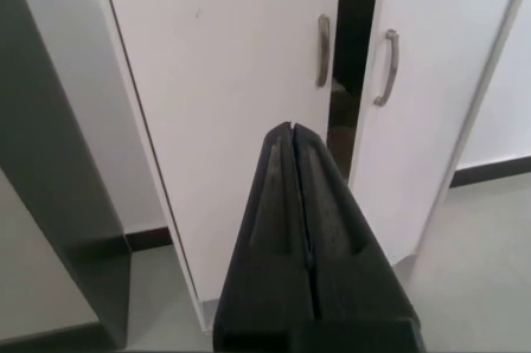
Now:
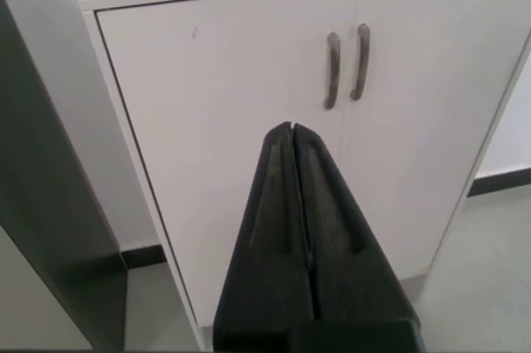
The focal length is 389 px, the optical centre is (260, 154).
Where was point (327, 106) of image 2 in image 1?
[319, 84]
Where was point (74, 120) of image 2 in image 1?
[82, 105]
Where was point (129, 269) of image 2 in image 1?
[133, 252]
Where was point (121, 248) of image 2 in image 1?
[125, 230]
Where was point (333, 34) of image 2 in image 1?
[323, 16]
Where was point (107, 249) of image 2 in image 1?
[111, 231]
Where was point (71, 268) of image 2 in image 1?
[79, 243]
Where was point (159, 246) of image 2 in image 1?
[165, 231]
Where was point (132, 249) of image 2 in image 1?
[136, 232]
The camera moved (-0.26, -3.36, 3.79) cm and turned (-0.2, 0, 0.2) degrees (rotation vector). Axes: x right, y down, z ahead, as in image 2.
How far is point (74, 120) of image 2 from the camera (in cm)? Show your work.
In image 1: (82, 105)
Lens distortion: small
With the camera's turn undone = (82, 105) rotated by (0.2, 0, -0.2) degrees = (82, 104)
Parallax in y = 104 - 120 = -16 px
Pixels from centre = 104 - 154 = -50 px
Depth = (focal length * move down - pixels from centre * move ahead) / parallax = (389 * (-3.36) - (-50) * 3.79) / (-16) = (-1307.04 - (-189.5)) / (-16) = -1117.54 / (-16) = 69.8 cm
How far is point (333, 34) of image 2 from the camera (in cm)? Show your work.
In image 1: (323, 16)
Lens distortion: small
With the camera's turn undone = (323, 16) rotated by (0.2, 0, -0.2) degrees = (323, 14)
Parallax in y = 14 - 34 = -20 px
Pixels from centre = 14 - 154 = -140 px
Depth = (focal length * move down - pixels from centre * move ahead) / parallax = (389 * (-3.36) - (-140) * 3.79) / (-20) = (-1307.04 - (-530.6)) / (-20) = -776.44 / (-20) = 38.8 cm
